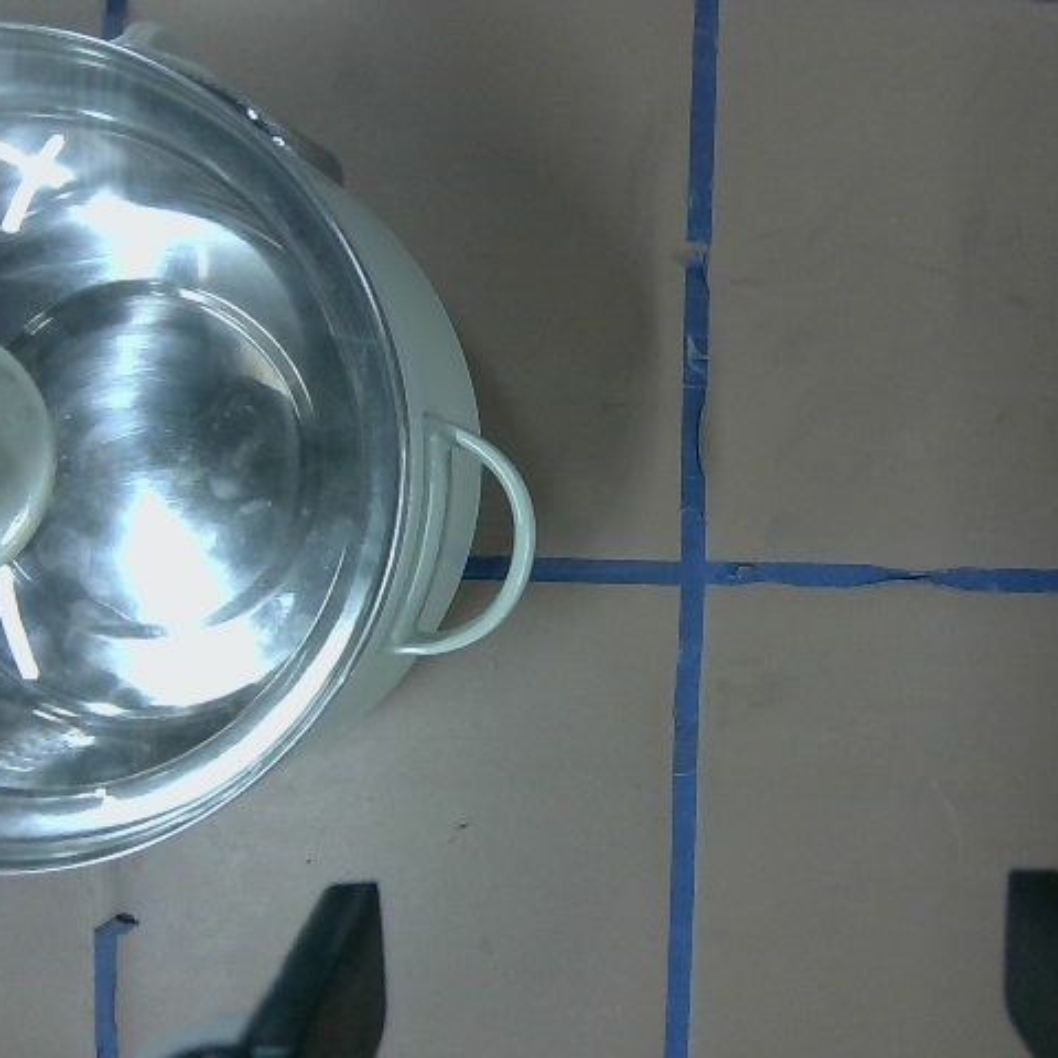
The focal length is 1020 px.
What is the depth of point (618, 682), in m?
0.421
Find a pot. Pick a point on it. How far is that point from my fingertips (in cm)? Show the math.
Where the fingertips would meet: at (688, 905), depth ≈ 16.0 cm
Pot: at (197, 457), depth ≈ 36.6 cm
Ahead = object depth − fingertip depth = 36.6 − 16.0 = 20.6 cm
Right of the fingertips ≈ -16.2 cm
Down from the fingertips ≈ -8.3 cm
Distance = √(ahead² + right² + down²) = √(20.6² + (-16.2)² + (-8.3)²) = 27.5 cm
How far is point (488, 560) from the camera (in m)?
0.419
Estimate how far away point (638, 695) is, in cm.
42.1
